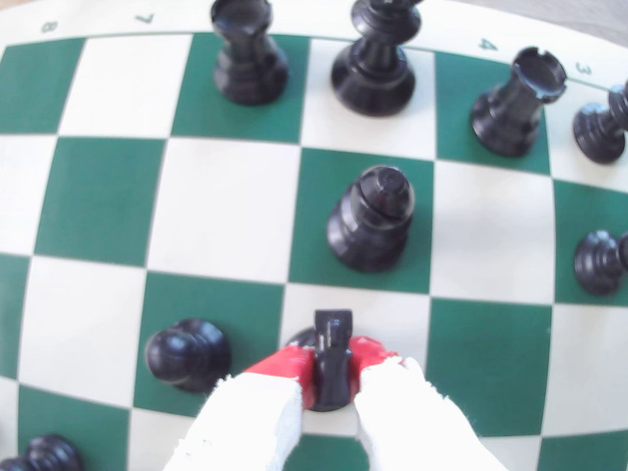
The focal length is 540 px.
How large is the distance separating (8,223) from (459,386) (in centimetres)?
13.7

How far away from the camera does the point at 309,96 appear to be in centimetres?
14.9

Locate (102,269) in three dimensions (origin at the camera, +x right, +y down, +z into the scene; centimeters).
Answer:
(-5.7, 0.9, 13.7)

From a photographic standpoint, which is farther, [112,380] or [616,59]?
[616,59]

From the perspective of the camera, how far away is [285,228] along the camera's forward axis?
0.140m

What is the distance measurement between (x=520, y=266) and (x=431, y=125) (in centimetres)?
4.7

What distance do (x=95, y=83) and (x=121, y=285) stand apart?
65 millimetres

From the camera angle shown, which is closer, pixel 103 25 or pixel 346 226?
pixel 346 226

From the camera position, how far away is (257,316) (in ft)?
0.441

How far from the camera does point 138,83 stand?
15.0cm

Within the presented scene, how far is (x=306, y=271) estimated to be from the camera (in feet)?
0.451

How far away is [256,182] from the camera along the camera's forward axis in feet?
0.469

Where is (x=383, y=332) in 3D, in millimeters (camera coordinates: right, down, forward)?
(18, 24, 134)

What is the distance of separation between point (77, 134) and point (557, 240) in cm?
14.4

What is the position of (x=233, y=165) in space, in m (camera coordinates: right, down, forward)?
(-0.022, -0.019, 0.144)

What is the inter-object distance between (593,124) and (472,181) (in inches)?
1.82

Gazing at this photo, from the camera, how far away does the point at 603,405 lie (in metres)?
0.128

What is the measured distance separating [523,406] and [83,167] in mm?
141

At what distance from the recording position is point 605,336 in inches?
5.25

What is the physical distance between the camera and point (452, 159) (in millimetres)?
145
